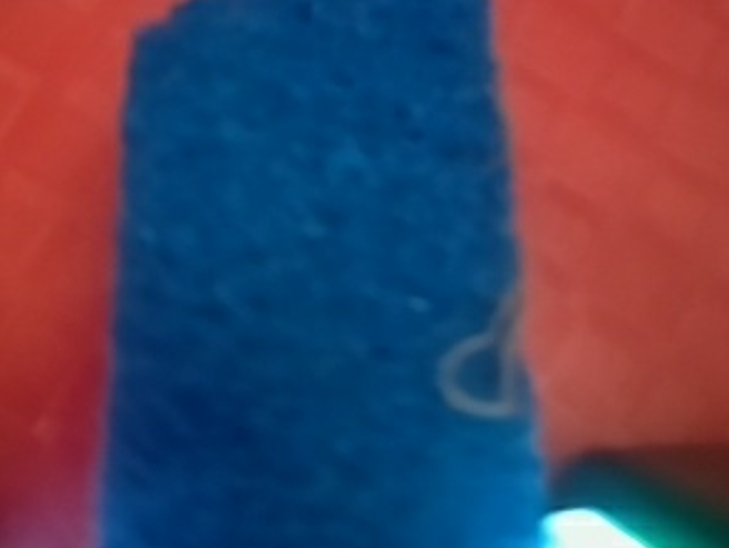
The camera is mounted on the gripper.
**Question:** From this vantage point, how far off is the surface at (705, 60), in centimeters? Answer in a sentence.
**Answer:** In camera coordinates, the surface at (705, 60) has a depth of 8.0 cm.

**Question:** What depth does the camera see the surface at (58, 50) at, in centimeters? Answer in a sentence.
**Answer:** The camera sees the surface at (58, 50) at a depth of 6.9 cm.

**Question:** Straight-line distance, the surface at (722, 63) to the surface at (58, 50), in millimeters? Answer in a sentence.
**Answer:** The actual distance between the surface at (722, 63) and the surface at (58, 50) is close to 62 mm.

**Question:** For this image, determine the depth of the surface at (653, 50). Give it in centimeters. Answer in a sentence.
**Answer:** The distance between the lens and the surface at (653, 50) is 7.9 cm.

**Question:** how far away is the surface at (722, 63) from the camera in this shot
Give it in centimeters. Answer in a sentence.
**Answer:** The distance between the lens and the surface at (722, 63) is 8.0 cm.

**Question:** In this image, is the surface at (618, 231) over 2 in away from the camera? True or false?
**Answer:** True

